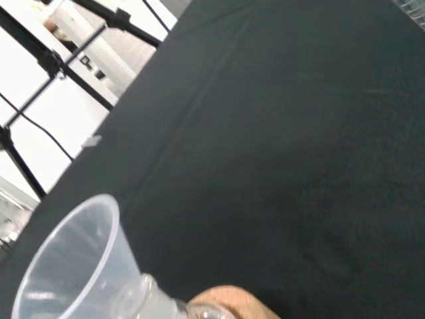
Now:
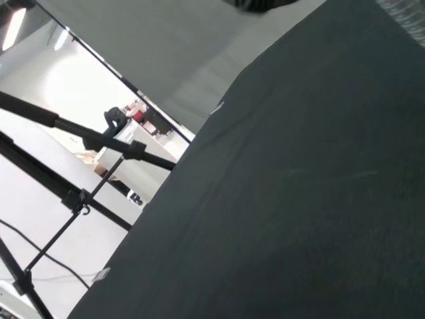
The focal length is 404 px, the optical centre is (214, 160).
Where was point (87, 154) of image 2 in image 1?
[35, 5]
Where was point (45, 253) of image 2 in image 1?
[22, 113]
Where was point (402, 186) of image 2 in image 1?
[410, 105]
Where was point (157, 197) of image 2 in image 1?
[144, 73]
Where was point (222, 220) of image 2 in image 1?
[228, 109]
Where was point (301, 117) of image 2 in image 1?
[312, 19]
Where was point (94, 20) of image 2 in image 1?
out of view
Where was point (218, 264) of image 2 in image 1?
[229, 147]
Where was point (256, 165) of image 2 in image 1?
[263, 60]
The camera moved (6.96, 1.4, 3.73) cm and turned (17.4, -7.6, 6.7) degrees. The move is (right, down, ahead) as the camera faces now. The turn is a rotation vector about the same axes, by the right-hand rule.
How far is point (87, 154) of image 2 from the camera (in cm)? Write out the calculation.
Match in image 1: (35, 5)
Lens distortion: small
With the camera's turn undone = (35, 5) rotated by (-17.4, 7.6, -6.7) degrees = (96, 155)
Shift in x = 96 - 87 = 9 px, too small to triangulate
Depth by eye ~ 334.2 cm
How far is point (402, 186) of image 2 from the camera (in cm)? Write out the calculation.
Match in image 1: (410, 105)
Lens distortion: small
With the camera's turn undone = (410, 105) rotated by (-17.4, 7.6, -6.7) degrees = (479, 201)
Shift in x = 479 - 402 = 77 px
Pixels from centre = 479 - 214 = 265 px
Depth = (focal length * move right - pixels from centre * move ahead) / shift = (404 * 6.96 - 265 * 3.73) / 77 = (2811.84 - 988.45) / 77 = 1823.39 / 77 = 23.7 cm
